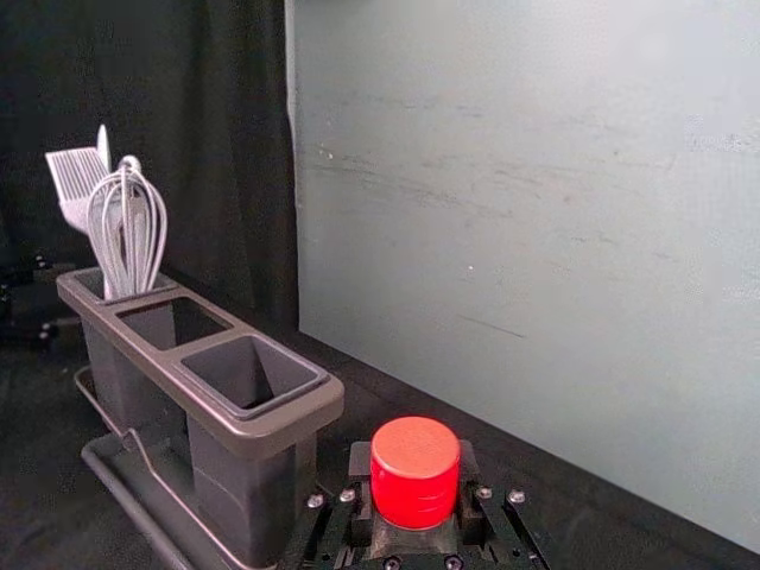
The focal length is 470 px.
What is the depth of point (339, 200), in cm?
91.2
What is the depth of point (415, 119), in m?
0.76
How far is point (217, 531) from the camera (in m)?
0.25
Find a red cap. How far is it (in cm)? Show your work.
Pixel: (415, 474)
Endpoints: (416, 416), (416, 530)
Size in the image = 530 - 416 = 114 px
Actual size ≈ 3.1 cm
Distance from the camera = focal length × actual size / size in the image = 470 × 3.1 / 114 = 12.8 cm
